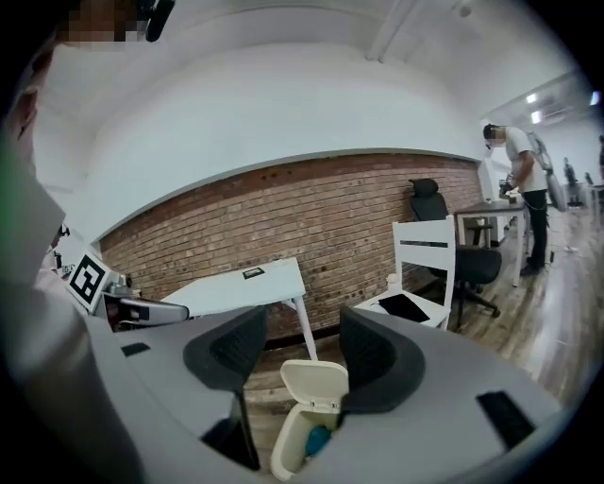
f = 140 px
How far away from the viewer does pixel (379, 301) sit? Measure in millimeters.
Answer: about 690 mm
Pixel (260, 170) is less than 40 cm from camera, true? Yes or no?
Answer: no
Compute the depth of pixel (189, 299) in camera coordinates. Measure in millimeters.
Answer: about 533 mm
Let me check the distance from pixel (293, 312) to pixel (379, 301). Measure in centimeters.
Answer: about 65.2 cm
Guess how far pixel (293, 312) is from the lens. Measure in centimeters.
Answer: about 103.7 cm
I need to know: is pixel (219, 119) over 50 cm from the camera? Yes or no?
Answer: yes
